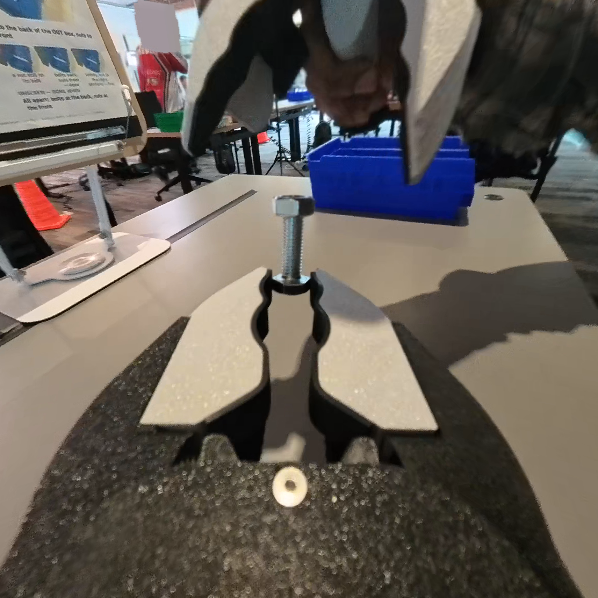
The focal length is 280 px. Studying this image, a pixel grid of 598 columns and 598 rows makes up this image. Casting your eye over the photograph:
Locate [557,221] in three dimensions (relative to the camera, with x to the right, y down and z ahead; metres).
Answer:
(1.929, -0.585, 2.143)

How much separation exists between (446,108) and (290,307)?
0.834ft

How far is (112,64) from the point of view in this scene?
14.93 inches

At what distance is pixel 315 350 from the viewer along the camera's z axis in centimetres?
27.6

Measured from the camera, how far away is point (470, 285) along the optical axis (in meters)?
0.35

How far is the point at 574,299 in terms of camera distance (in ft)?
1.04

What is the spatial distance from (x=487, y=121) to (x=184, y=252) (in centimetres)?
41.8

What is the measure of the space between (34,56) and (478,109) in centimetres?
46.5

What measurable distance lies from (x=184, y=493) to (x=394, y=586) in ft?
0.11

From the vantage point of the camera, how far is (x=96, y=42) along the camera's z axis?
0.36 metres

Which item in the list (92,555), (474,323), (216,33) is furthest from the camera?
(474,323)

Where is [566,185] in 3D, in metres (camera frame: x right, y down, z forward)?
(2.588, -1.116, 2.775)

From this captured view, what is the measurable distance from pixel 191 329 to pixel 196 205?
2.090ft

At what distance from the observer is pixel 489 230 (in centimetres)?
46.4

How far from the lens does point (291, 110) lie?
3.34m

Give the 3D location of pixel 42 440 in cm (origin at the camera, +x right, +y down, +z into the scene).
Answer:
(-19.8, 10.9, 21.5)

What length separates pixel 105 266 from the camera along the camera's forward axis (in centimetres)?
41.8

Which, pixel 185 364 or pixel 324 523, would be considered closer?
pixel 324 523

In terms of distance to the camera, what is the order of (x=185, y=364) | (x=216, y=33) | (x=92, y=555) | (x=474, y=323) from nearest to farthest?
1. (x=92, y=555)
2. (x=185, y=364)
3. (x=216, y=33)
4. (x=474, y=323)

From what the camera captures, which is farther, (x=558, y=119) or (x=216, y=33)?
(x=558, y=119)

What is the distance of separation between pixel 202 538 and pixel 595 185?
402.7cm

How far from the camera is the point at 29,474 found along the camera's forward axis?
197 mm
